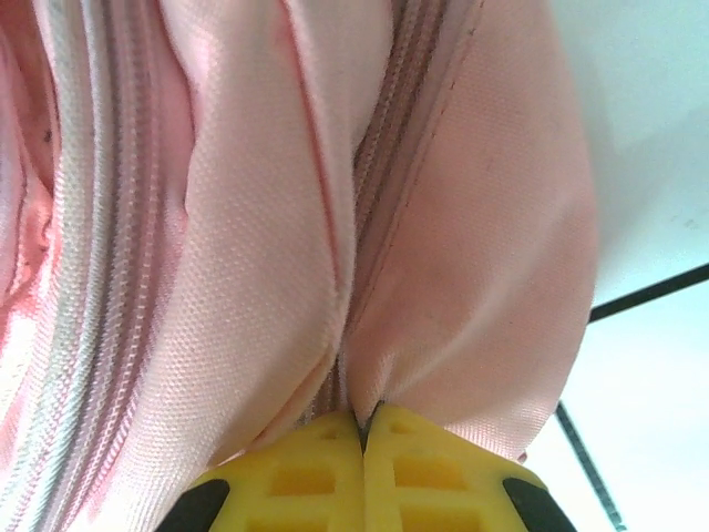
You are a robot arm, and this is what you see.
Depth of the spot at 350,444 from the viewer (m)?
Somewhere near 0.073 m.
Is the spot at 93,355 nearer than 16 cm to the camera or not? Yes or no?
Yes
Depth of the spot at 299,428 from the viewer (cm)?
Depth: 7.9 cm.
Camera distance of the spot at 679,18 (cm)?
Roughly 11.0 cm.
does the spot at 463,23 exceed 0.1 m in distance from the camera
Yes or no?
No
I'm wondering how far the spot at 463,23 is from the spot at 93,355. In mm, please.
They're about 93 mm apart.
